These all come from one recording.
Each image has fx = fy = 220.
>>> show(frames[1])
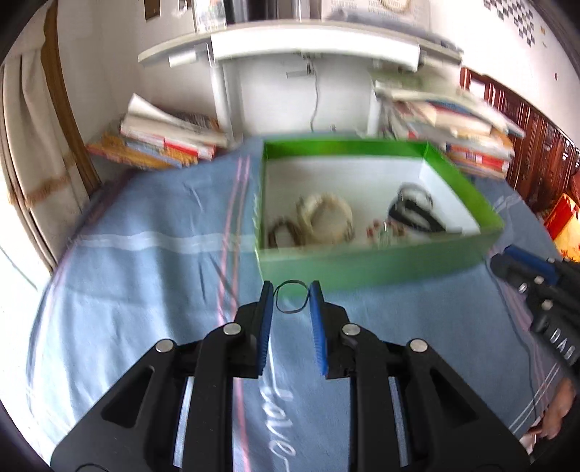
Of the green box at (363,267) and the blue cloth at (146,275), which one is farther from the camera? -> the blue cloth
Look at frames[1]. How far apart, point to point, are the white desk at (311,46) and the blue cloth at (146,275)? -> approximately 0.322 metres
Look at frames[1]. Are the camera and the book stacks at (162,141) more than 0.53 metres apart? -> no
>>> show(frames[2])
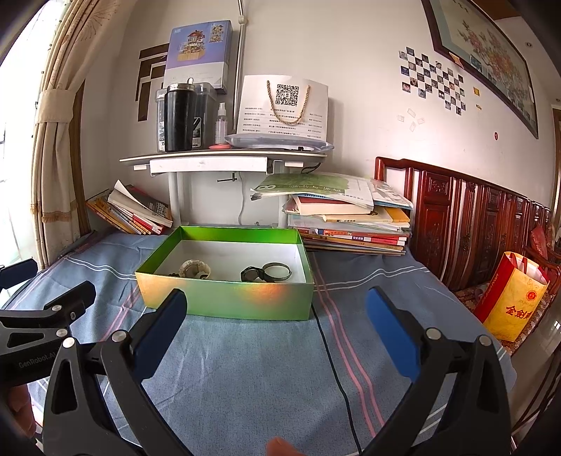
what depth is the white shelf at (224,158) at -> approximately 0.375 metres
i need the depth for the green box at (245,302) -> approximately 0.290 metres
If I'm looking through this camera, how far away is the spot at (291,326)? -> approximately 0.298 metres
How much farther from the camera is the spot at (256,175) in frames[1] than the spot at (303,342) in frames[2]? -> 0.092 metres
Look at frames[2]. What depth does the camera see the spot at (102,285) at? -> approximately 0.314 metres
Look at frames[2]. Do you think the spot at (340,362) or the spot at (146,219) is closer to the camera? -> the spot at (340,362)
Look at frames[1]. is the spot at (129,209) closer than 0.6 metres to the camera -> yes
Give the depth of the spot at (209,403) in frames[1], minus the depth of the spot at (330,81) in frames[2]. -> -0.529 metres
